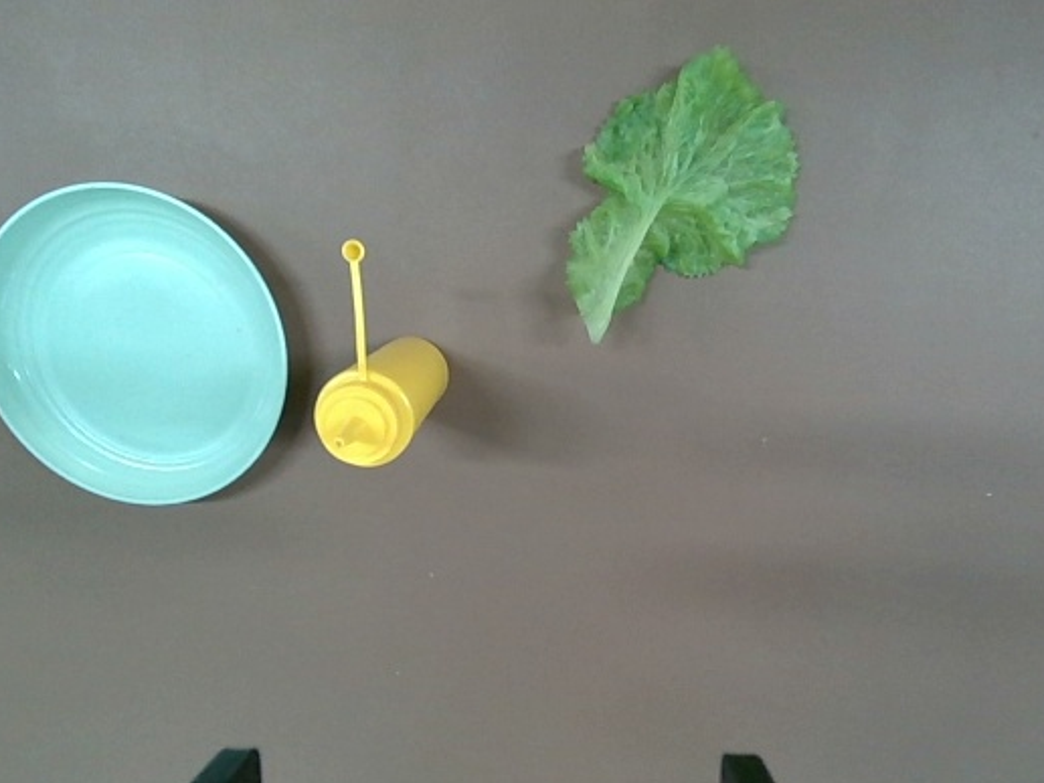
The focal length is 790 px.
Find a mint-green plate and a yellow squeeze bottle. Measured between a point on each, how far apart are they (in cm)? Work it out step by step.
Mint-green plate: pixel (130, 342), depth ≈ 50.1 cm
Yellow squeeze bottle: pixel (381, 401), depth ≈ 36.3 cm
Difference across the image ≈ 19.9 cm
Depth difference = 50.1 - 36.3 = 13.8 cm
Straight-line distance = √(difference across the image² + depth difference²) = √(19.9² + 13.8²) = 24.2 cm
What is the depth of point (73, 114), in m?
0.47
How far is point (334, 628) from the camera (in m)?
0.56
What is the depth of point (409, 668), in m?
0.57
